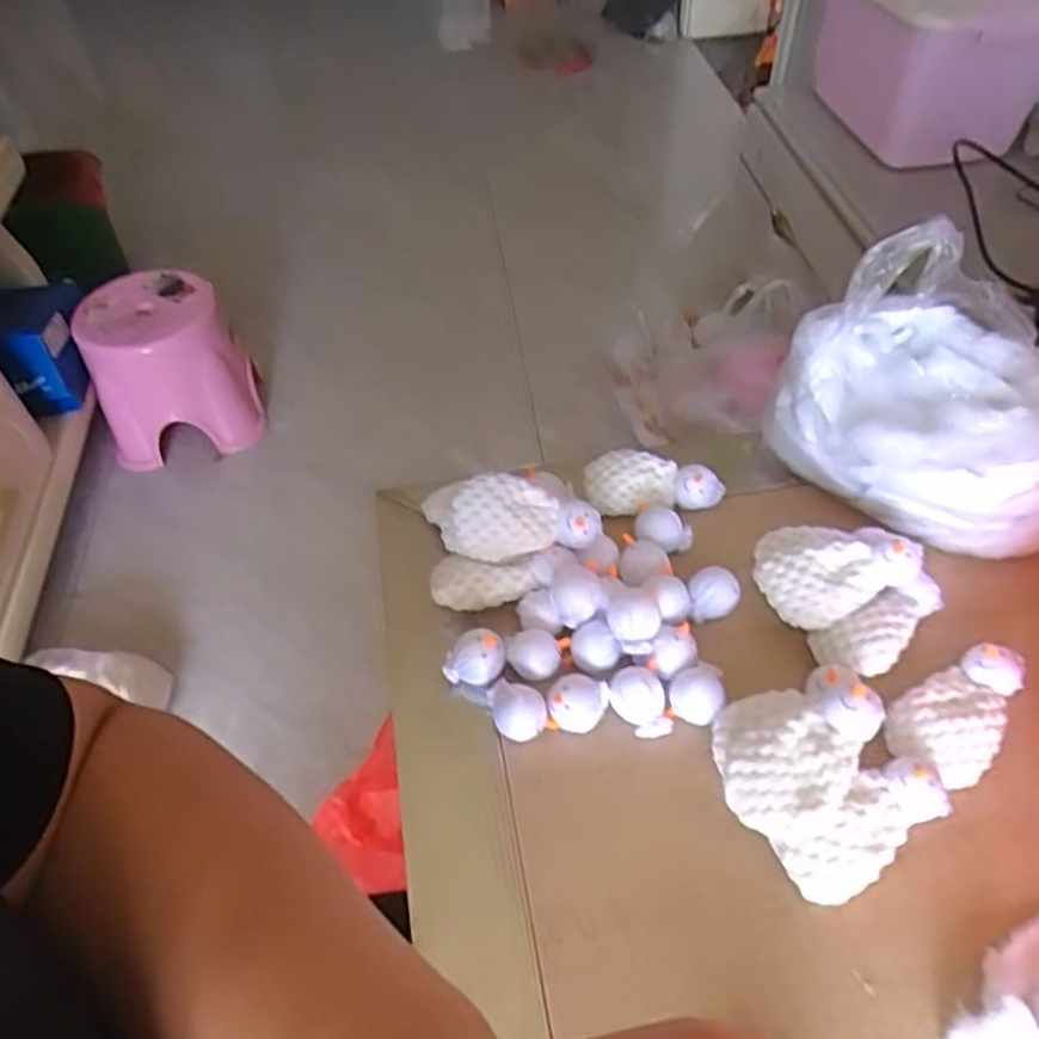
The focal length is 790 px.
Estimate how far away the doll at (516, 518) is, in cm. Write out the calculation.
Edge pixels: (441, 540), (598, 511)
Actual size ≈ 8.1 cm
Apparent size = √((598 − 441)² + (540 − 511)²) = 160 px
Distance from the camera = focal length × actual size / apparent size = 790 × 8.1 / 160 = 40.0 cm
